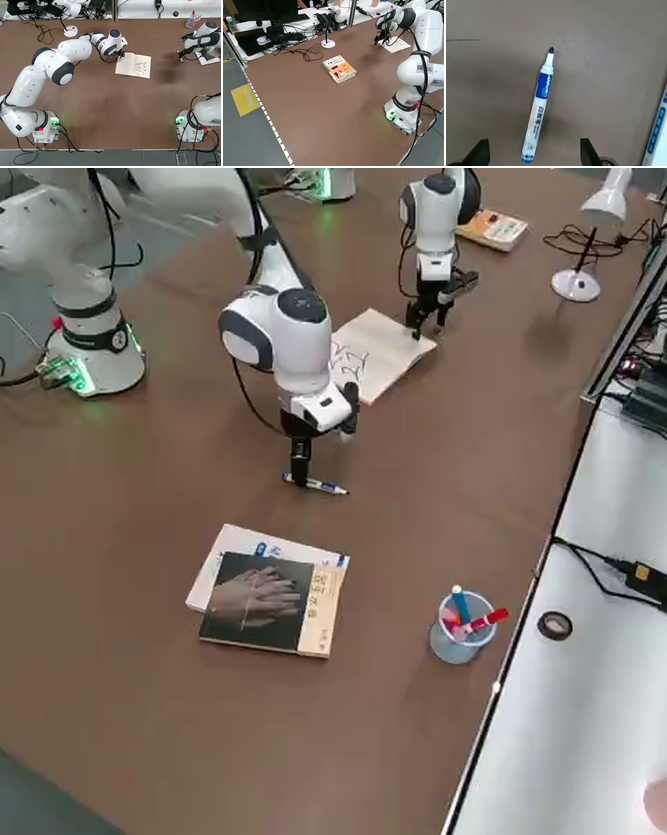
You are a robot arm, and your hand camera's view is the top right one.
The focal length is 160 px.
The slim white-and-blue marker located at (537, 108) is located 3.9 cm from the end effector's fingertips.
